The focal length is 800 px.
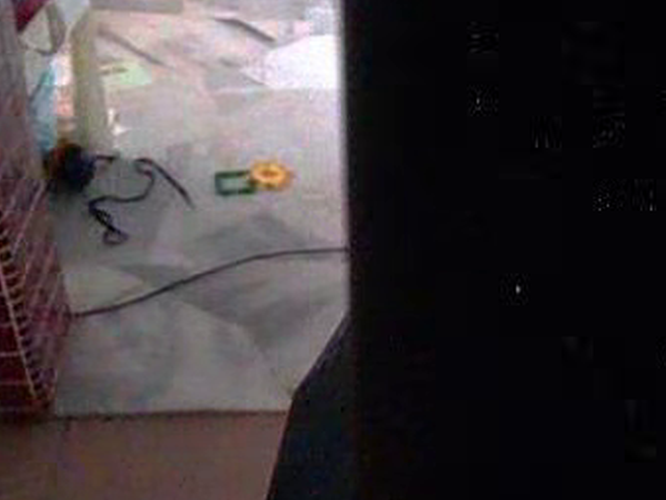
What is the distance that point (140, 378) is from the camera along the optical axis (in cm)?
118.7

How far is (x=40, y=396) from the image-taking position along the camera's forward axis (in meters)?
1.104

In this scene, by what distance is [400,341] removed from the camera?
0.202 feet

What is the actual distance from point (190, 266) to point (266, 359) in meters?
0.245

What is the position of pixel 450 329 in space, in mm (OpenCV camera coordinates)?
(9, 6, 61)

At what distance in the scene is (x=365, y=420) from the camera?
6.7cm

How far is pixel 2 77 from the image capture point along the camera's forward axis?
3.038 feet

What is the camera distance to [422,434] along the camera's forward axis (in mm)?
64

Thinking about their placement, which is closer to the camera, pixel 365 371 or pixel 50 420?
pixel 365 371

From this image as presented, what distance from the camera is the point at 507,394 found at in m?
0.065

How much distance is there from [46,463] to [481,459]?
1.103 meters

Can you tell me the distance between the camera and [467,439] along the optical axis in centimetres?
6.4

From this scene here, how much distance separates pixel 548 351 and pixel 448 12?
0.028m

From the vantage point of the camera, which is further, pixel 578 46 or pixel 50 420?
pixel 50 420

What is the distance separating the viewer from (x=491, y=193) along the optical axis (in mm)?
59

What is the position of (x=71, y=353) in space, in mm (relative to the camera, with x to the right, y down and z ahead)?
(-368, 144, 1220)

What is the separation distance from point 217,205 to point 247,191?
66mm

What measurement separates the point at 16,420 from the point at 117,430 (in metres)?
0.129

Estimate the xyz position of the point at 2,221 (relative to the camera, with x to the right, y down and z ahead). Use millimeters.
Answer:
(-365, -35, 948)

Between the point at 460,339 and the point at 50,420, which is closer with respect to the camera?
the point at 460,339

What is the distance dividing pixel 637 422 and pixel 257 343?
1.194 m
